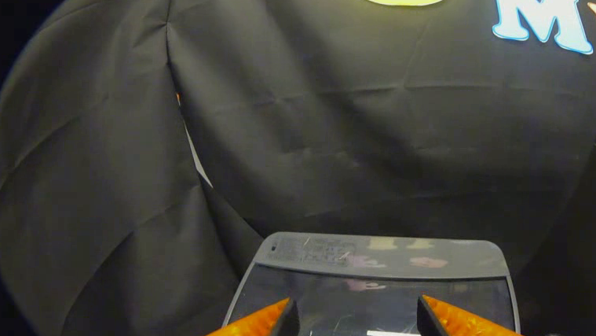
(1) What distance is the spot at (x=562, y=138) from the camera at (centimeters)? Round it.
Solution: about 48 cm
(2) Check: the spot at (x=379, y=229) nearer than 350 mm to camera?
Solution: no
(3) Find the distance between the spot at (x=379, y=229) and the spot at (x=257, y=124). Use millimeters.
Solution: about 527 mm
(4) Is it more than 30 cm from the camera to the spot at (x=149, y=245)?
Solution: yes
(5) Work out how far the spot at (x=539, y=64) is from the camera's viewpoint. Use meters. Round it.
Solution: about 0.43 m
